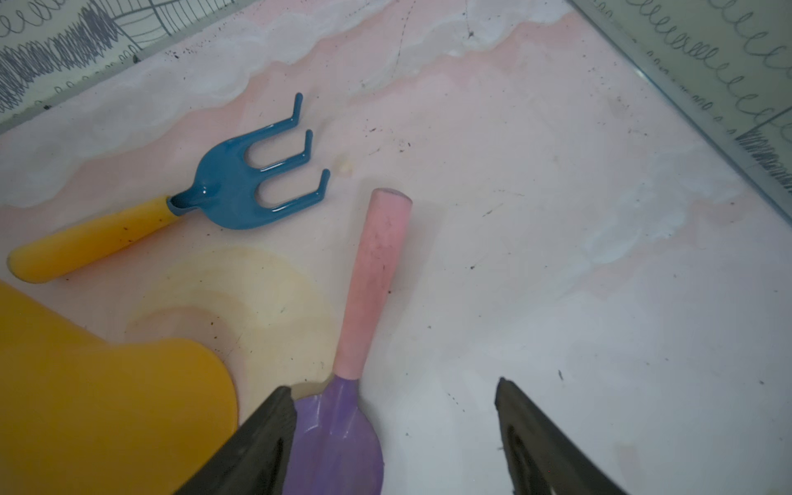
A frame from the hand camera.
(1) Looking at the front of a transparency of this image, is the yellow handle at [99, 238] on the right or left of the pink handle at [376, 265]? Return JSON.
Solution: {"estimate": "left"}
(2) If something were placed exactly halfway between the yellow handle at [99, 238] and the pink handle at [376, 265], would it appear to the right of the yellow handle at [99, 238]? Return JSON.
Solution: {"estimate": "yes"}
